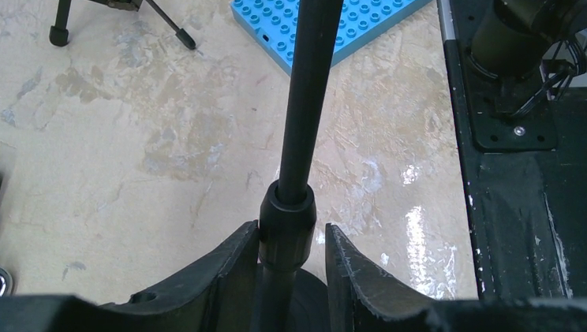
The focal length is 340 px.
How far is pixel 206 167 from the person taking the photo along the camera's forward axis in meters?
0.32

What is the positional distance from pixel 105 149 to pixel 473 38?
371 mm

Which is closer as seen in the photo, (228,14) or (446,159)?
(446,159)

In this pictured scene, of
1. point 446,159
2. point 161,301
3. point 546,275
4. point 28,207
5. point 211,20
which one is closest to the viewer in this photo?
point 161,301

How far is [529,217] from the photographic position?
0.27 metres

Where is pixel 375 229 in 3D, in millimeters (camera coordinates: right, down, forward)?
(69, 54, 282)

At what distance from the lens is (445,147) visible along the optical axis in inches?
12.04

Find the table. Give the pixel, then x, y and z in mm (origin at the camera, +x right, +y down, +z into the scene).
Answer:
(127,142), at (-163, -23, 340)

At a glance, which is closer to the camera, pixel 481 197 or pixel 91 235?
pixel 481 197

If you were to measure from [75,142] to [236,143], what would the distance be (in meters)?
0.16

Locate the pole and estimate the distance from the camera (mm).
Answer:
[304, 103], 99 mm

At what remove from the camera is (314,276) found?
0.27m

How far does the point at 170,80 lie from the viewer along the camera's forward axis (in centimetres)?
36.6

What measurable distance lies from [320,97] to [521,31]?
0.823ft

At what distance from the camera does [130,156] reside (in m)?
0.33

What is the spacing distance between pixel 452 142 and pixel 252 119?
192mm

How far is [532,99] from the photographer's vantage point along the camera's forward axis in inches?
10.97

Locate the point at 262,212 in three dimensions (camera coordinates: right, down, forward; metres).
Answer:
(-0.012, 0.018, 0.132)

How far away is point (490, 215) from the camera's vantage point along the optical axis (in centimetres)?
27.3
